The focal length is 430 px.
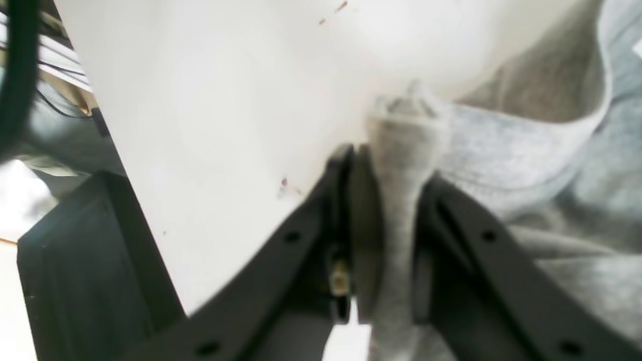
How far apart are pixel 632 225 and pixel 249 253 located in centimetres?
20.8

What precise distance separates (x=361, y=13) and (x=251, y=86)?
90 mm

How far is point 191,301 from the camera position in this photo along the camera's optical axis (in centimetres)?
28.6

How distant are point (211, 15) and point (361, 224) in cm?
29.4

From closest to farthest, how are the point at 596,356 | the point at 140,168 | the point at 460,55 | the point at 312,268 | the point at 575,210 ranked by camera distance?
the point at 596,356 → the point at 312,268 → the point at 575,210 → the point at 460,55 → the point at 140,168

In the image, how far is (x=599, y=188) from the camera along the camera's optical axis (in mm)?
166

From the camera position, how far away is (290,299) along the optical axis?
0.073 meters

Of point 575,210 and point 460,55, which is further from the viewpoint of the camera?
point 460,55

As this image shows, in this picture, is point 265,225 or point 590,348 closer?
point 590,348

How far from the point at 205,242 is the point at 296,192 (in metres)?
0.072

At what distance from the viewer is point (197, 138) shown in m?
0.321

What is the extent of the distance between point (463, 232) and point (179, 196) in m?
0.264

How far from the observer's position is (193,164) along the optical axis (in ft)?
1.040

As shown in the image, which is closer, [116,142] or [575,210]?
[575,210]

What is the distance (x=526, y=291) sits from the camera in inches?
2.50

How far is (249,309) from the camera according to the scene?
68 mm

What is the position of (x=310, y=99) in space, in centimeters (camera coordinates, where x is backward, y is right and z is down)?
(-28.4, -0.5, -5.2)

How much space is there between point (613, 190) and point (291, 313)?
6.23 inches

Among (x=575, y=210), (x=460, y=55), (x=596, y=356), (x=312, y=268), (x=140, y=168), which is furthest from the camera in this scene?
(x=140, y=168)

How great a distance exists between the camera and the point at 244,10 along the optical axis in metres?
0.333

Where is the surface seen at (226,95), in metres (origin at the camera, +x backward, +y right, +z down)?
(-0.320, -0.065, -0.060)

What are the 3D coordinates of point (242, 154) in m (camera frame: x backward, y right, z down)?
(-0.298, -0.050, -0.017)

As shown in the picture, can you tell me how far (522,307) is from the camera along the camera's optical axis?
0.060 metres
